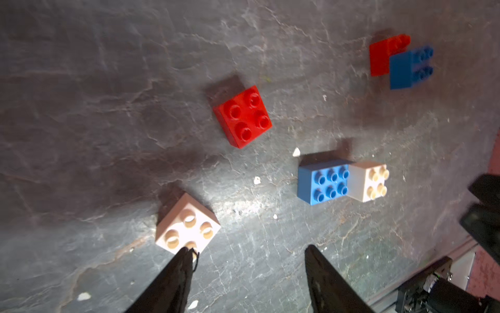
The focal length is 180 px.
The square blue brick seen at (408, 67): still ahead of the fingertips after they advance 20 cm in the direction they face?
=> no
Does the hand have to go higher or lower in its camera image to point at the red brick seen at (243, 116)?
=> It's up.
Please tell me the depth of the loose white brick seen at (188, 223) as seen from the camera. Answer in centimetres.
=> Maybe 11.9 cm.
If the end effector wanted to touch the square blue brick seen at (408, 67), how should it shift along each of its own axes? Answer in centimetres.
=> The gripper should go 15.4 cm right, 8.2 cm up and 12.4 cm forward.
